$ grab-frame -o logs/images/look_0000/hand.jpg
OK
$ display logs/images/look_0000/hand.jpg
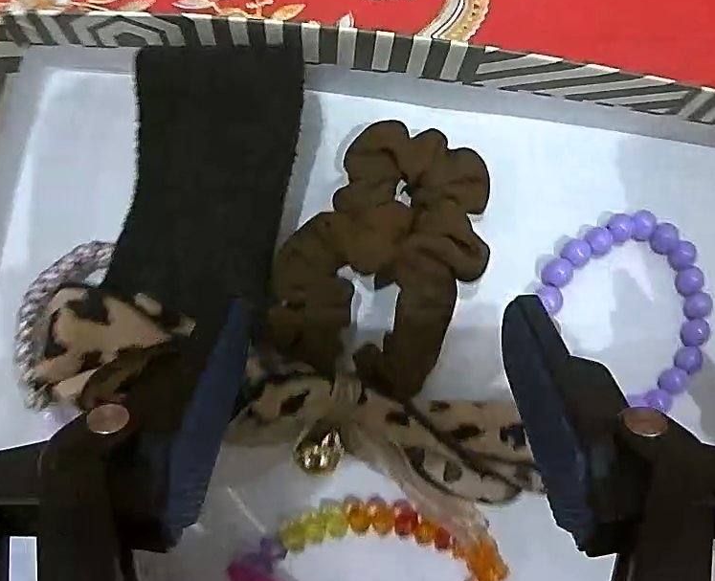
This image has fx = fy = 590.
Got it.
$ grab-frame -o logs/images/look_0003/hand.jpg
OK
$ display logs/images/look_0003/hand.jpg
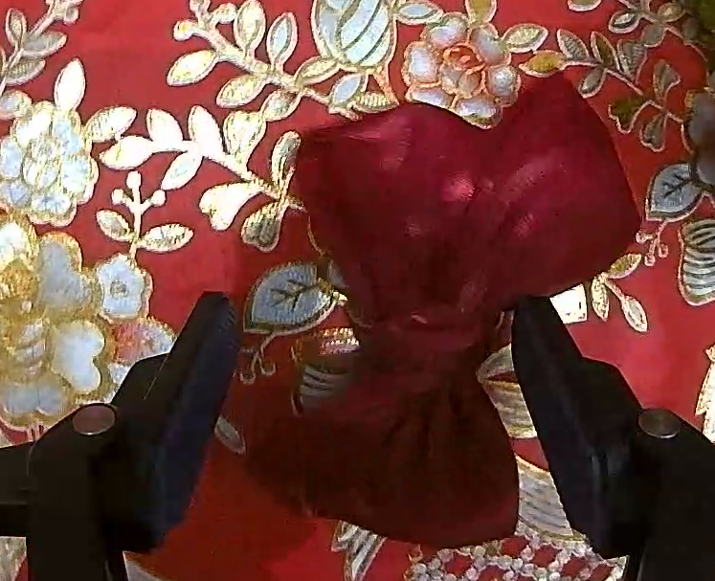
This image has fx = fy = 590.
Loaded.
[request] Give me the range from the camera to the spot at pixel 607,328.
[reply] 140 mm.
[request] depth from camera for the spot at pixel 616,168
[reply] 117 mm.
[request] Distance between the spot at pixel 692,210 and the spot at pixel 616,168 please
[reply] 43 mm.
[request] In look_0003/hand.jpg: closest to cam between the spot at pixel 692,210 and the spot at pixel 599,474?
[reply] The spot at pixel 599,474.
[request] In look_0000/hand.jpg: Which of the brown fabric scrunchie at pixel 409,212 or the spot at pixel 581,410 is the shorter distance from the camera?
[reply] The spot at pixel 581,410.
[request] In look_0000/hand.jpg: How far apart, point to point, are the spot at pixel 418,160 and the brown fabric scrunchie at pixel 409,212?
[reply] 17 mm.
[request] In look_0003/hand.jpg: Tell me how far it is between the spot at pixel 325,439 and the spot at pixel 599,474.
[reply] 62 mm.
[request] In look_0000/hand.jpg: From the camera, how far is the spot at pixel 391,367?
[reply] 151 mm.
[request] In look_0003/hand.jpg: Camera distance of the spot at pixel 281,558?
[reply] 136 mm.
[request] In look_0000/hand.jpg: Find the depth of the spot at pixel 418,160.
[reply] 159 mm.
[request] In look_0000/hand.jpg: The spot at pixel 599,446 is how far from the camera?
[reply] 79 mm.
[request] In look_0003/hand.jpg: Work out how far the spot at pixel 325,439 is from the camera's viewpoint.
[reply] 123 mm.
